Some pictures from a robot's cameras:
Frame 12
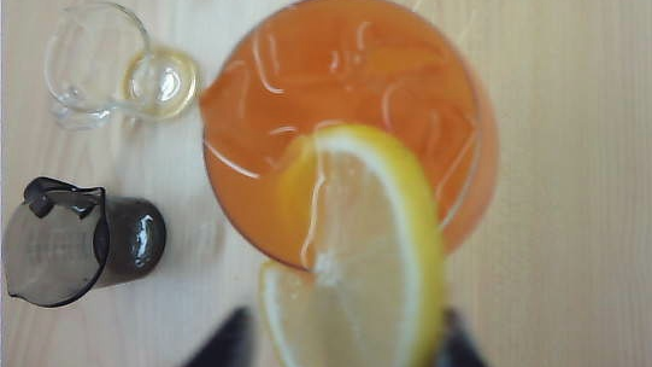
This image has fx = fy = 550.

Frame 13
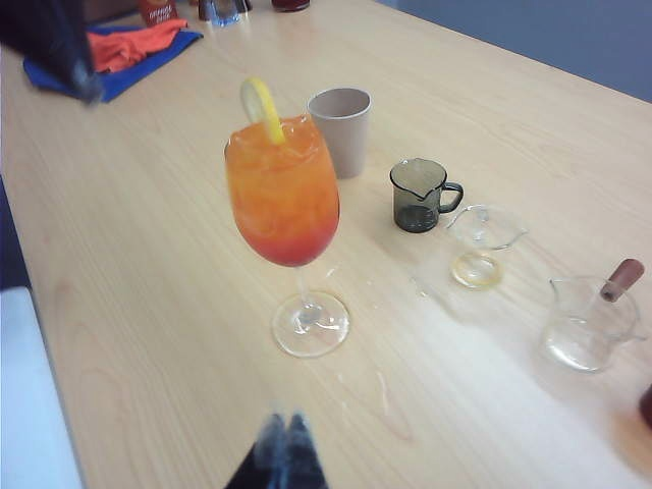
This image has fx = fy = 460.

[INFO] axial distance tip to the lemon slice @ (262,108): 23.5 centimeters
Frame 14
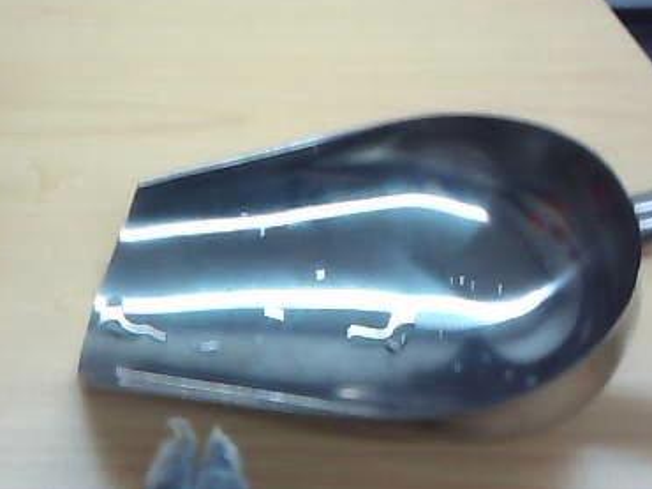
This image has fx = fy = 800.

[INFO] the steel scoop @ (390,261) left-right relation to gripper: right
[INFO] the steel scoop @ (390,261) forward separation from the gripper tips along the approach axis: 14.2 centimeters
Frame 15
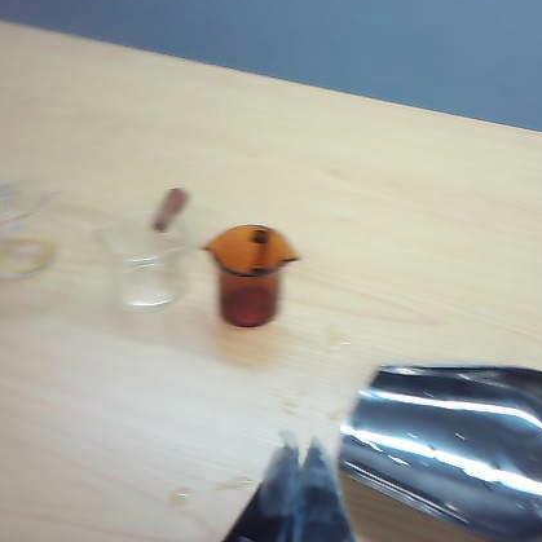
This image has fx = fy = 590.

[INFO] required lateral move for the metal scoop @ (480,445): right
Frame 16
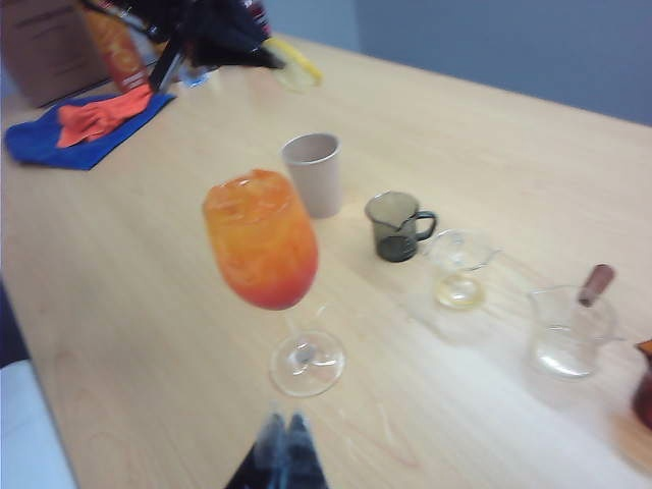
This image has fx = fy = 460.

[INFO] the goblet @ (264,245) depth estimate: 30.8 centimeters
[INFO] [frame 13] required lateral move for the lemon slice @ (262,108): left
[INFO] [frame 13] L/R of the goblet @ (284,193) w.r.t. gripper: left
